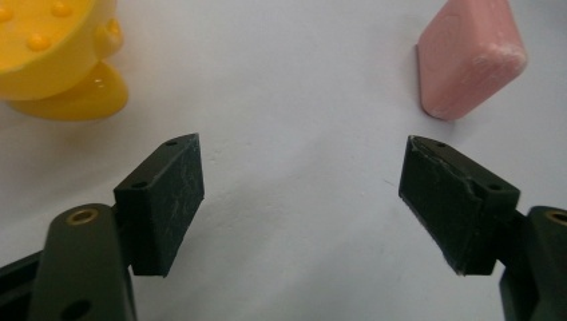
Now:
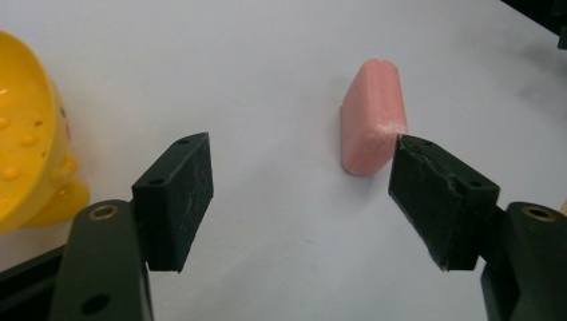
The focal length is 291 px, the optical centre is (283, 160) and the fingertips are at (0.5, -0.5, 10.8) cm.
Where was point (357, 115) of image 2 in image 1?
[454, 41]
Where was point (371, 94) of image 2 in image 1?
[477, 13]
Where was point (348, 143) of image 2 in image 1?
[433, 78]
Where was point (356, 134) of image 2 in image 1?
[452, 62]
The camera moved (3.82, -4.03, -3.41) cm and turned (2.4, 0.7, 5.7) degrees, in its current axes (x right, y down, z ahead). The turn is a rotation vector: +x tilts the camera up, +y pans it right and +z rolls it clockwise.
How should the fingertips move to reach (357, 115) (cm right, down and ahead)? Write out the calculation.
Match in image 1: (454, 41)
Lens distortion: small
Without the rotation = (454, 41) rotated by (-2.4, -0.7, -5.7) degrees = (435, 40)
Disparity in x = 435 - 357 = 78 px
Pixels from centre = 435 - 283 = 152 px
Depth = (focal length · move right - pixels from centre · move ahead) / disparity = (291 · 3.82 - 152 · (-3.41)) / 78 = (1111.62 - (-518.32)) / 78 = 1629.94 / 78 = 20.9 cm
Right of the camera = (x - centre x) · depth / focal length = (357 - 283) · 20.9 / 291 = 5.3 cm
Down from the camera = (y - centre y) · depth / focal length = (115 - 160) · 20.9 / 291 = -3.2 cm
Offset = (right, down, depth) - fingertips = (5.3, -3.2, 20.9) - (0.5, -0.5, 10.8) = (4.8, -2.7, 10.1) cm
If I closed now, would that point be between the fingertips? no
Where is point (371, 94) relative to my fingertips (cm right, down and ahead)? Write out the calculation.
Match in image 1: (477, 13)
Lens distortion: small
Without the rotation = (477, 13) rotated by (-2.4, -0.7, -5.7) degrees = (453, 11)
Disparity in y = 11 - 94 = -83 px
Pixels from centre = 11 - 160 = -149 px
Depth = (focal length · move down - pixels from centre · move ahead) / disparity = (291 · (-4.03) - (-149) · (-3.41)) / (-83) = (-1172.73 - 508.09) / (-83) = -1680.82 / (-83) = 20.3 cm
Right of the camera = (x - centre x) · depth / focal length = (371 - 283) · 20.3 / 291 = 6.1 cm
Down from the camera = (y - centre y) · depth / focal length = (94 - 160) · 20.3 / 291 = -4.6 cm
Offset = (right, down, depth) - fingertips = (6.1, -4.6, 20.3) - (0.5, -0.5, 10.8) = (5.6, -4.1, 9.5) cm
If I closed now, would that point be between the fingertips? no
